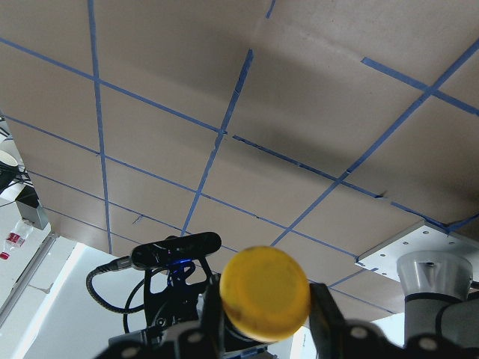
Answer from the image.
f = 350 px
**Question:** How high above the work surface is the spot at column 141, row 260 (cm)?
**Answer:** 31

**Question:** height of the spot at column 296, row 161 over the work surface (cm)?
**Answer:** 0

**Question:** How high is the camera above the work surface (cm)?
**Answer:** 41

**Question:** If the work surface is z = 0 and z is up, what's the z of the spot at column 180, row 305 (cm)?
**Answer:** 34

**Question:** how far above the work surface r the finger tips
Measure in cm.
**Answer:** 36

